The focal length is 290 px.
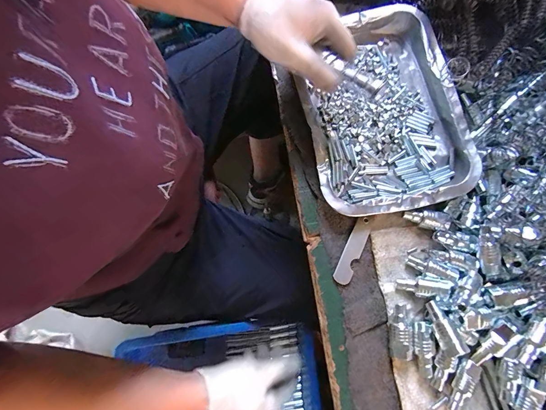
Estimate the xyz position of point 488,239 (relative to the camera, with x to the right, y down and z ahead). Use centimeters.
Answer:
(22.8, 3.6, 28.4)

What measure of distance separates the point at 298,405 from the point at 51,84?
54.5 cm

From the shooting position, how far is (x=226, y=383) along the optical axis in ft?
1.061

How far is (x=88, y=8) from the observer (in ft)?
0.758

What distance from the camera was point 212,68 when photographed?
1.778 ft

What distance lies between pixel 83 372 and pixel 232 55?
0.509 m

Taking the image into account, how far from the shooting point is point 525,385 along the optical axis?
0.250 metres

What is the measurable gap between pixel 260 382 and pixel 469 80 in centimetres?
44.2

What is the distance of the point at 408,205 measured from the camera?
31.3 centimetres

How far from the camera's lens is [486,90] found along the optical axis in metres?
0.324

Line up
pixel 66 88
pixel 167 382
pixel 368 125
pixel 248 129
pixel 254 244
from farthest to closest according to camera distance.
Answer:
pixel 248 129, pixel 254 244, pixel 368 125, pixel 167 382, pixel 66 88

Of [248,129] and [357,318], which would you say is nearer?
[357,318]

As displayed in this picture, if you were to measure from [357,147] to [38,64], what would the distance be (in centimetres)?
28.9

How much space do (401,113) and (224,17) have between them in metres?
0.235

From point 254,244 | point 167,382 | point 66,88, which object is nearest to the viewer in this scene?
point 66,88

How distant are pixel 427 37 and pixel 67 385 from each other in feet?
1.811

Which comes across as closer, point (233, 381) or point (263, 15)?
point (263, 15)

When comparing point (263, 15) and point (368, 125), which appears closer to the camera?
point (263, 15)

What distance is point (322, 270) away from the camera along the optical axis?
31.7cm

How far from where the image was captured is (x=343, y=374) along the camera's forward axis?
28.7 centimetres

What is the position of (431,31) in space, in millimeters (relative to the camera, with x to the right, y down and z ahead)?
(200, -217, 345)

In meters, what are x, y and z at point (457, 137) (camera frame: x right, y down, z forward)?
(0.219, -0.080, 0.321)

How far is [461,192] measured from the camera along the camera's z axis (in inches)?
12.04
